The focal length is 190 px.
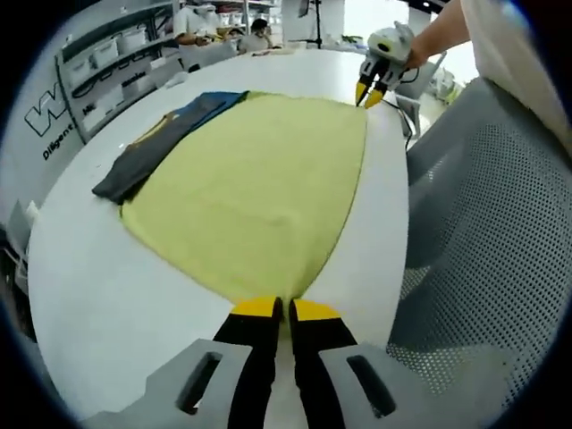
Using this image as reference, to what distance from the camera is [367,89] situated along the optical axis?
0.937 ft

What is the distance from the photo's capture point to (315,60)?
71.6 centimetres

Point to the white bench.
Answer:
[89, 277]

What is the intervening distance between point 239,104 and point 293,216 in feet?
0.987

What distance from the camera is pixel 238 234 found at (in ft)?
0.518

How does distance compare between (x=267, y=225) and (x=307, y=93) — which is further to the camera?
(x=307, y=93)

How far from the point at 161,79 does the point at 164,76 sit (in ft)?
0.216

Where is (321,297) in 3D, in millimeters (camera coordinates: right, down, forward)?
(23, 60, 127)

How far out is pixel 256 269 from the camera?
13.9cm

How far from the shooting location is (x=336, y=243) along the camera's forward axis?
0.500ft

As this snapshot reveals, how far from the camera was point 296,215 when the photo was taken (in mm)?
168

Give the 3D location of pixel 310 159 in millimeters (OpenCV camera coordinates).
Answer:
(24, -63, 212)

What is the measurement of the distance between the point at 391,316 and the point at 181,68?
267.0cm

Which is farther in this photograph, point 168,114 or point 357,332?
point 168,114

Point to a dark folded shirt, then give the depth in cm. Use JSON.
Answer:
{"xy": [147, 152], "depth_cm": 24.7}

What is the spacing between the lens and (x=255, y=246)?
151mm

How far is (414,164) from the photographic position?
21.3cm

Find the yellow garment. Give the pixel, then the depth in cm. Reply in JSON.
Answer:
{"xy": [255, 183], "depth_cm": 19.2}

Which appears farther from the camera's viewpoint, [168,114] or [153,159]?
[168,114]

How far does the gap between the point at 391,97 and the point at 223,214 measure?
491 millimetres
